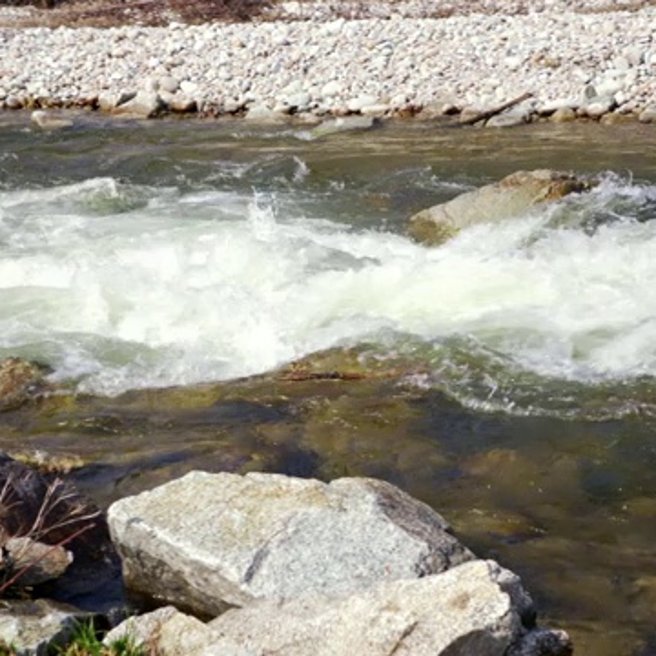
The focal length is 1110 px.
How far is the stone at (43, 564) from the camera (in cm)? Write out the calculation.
Edge pixels: (6, 559), (74, 559)
Physical size ≈ 28.4 cm
Apparent size = 74 − 6 = 68 px
Depth = focal length × physical size ÷ apparent size = 1110 × 28.4 ÷ 68 = 463.6 cm
